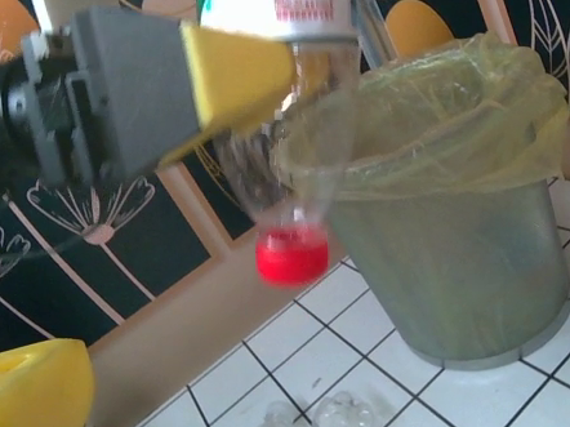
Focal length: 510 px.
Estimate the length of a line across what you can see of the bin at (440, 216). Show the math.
Real size ≈ 36.4 cm
Edge pixels: (447, 44), (450, 367)
Size in the image = √((450 − 447)² + (367 − 44)²) = 323 px
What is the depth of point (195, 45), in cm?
16.3
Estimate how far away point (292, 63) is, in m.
0.179
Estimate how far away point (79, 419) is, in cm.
9.0
